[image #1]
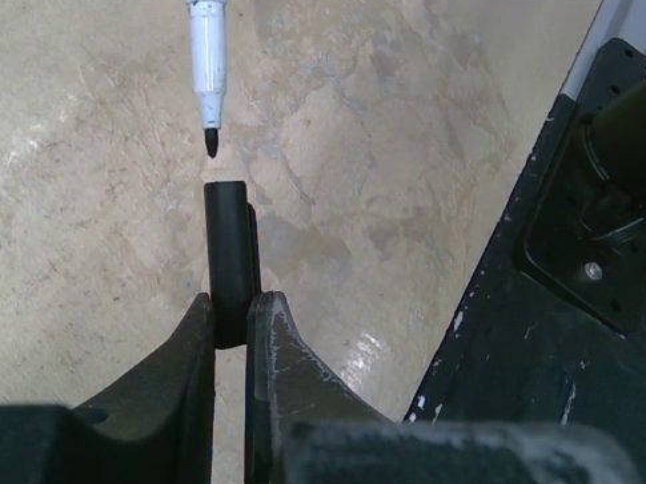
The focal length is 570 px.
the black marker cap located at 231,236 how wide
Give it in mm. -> 12 millimetres
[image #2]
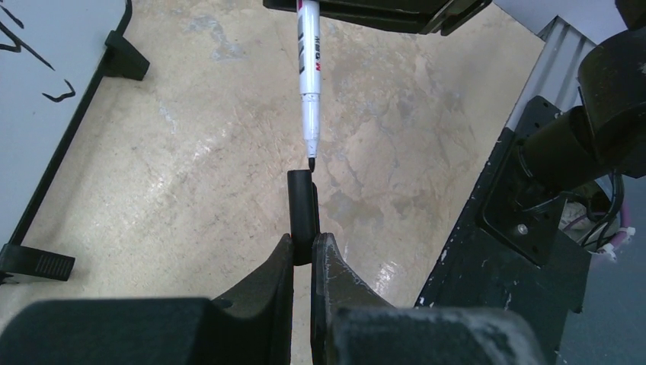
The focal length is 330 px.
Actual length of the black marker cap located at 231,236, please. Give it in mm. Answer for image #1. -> 39 millimetres
